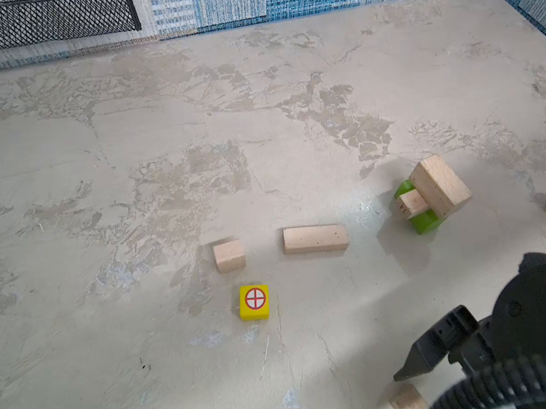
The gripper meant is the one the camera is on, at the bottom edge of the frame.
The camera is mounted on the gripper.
**Question:** How far is the tan brick @ x=315, y=238 from the end of the gripper fingers? Roughly is fine.
**Answer:** 10 inches

**Question:** What lateral correction lines the TCP up with the small tan cube @ x=230, y=256? Roughly is fine.
**Answer:** Left: 3 inches

**Question:** how far is the wood block tower @ x=432, y=200 in front of gripper along the direction its pointing
Roughly is fine.
**Answer:** 10 inches

**Question:** What distance is the red-marked yellow cube @ x=254, y=301 from the camera at? Roughly is fine.
**Answer:** 12 inches

**Question:** For the next grasp on the wood block tower @ x=432, y=200, shift left or shift right?
**Answer:** Right

